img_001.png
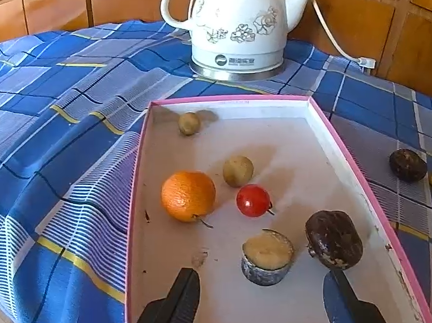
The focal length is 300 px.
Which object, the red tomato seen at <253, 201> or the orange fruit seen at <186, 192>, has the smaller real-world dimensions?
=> the red tomato
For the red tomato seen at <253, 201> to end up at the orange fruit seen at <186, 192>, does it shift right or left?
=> left
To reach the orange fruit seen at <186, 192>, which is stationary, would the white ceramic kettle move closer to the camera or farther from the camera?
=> closer
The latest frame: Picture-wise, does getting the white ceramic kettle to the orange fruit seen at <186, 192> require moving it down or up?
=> down
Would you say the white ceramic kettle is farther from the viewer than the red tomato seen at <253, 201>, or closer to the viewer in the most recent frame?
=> farther
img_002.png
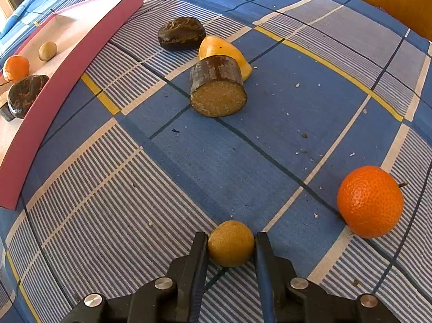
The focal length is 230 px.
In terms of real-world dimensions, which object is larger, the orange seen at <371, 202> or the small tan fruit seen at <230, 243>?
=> the orange
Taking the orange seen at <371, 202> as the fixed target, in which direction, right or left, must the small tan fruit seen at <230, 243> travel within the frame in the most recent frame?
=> right
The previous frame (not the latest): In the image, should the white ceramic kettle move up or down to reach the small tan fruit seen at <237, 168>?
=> down
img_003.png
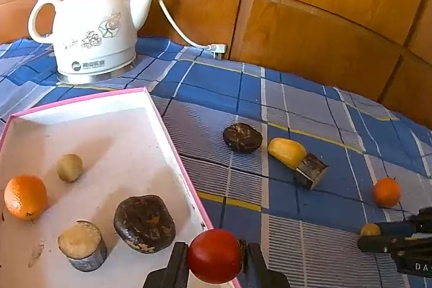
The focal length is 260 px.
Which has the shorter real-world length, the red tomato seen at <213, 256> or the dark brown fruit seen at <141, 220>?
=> the red tomato
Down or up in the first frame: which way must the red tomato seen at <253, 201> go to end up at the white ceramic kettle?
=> up
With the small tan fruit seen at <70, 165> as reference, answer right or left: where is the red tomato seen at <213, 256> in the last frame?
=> right
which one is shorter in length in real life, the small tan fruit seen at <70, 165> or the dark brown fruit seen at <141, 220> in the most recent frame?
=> the small tan fruit
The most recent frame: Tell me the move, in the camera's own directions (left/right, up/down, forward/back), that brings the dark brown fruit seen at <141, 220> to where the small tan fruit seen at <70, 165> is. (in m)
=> 0.083 m to the left, 0.043 m up and 0.035 m forward
